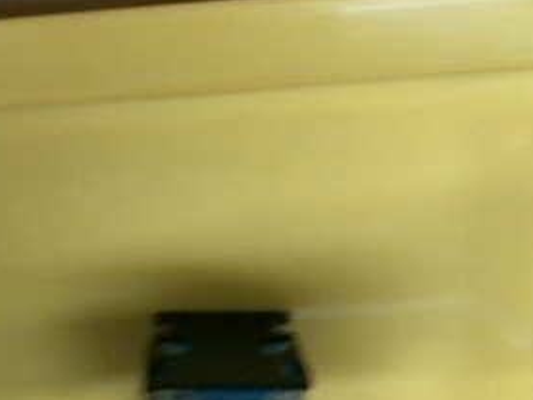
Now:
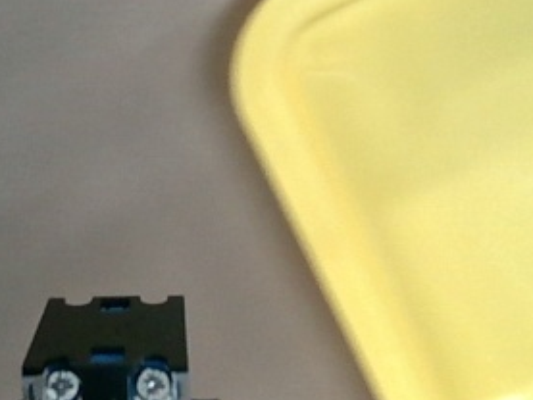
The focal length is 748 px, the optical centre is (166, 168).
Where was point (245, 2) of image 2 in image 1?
out of view
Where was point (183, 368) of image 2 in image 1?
moved
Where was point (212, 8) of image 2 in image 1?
out of view
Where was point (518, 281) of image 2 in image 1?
out of view
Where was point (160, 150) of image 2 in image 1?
out of view
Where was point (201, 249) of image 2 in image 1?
out of view
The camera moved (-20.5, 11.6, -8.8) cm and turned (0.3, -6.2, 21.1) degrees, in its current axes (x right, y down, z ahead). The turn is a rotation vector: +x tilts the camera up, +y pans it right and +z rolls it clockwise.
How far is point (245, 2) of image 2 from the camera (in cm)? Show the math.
Match in image 1: out of view, so can't triangulate
Estimated depth ≈ 26.8 cm
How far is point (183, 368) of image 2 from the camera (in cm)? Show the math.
Match in image 1: it moved, so can't triangulate
Estimated depth ≈ 13.0 cm
